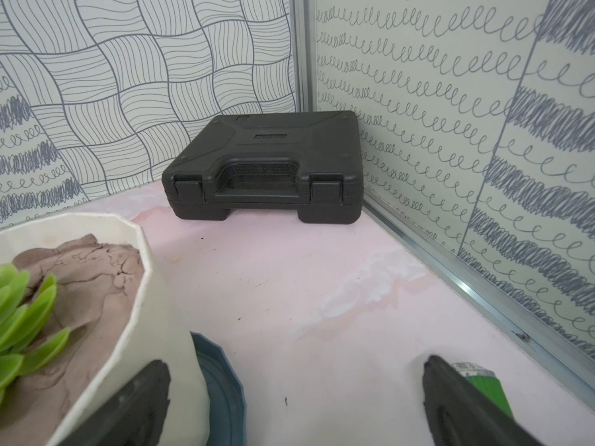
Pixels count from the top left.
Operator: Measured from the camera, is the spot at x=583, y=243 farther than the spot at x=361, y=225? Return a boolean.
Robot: false
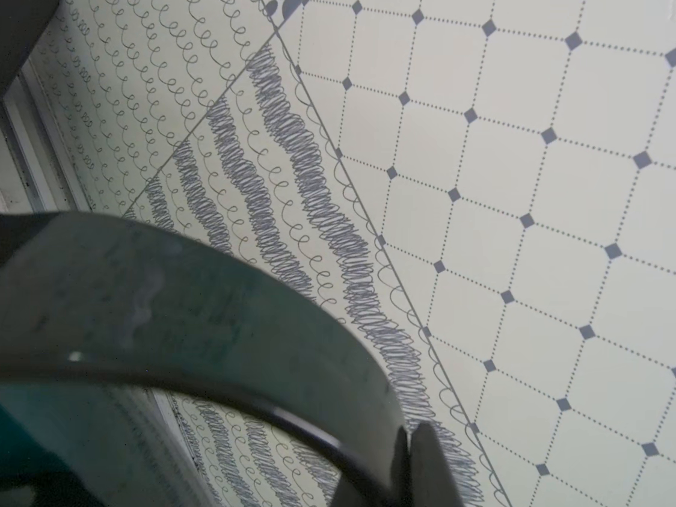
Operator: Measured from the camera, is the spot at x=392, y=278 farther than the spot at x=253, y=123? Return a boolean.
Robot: false
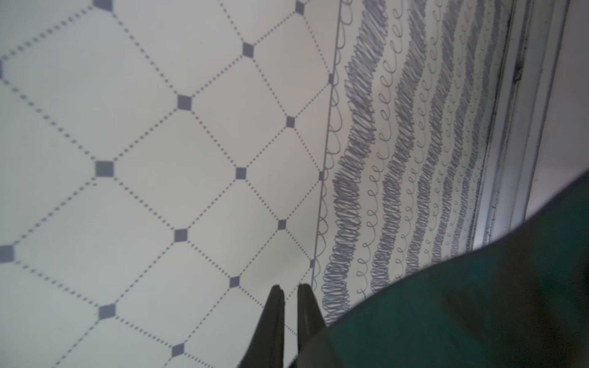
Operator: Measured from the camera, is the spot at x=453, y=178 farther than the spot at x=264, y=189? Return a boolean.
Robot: true
